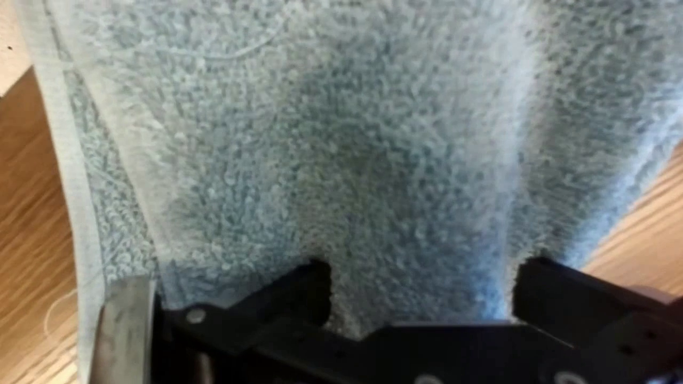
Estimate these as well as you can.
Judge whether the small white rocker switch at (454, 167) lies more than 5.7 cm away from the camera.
I'd need a view that shows the small white rocker switch, and this one doesn't.

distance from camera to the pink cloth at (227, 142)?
I can't see the pink cloth here.

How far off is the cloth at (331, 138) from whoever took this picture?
12.1 cm.

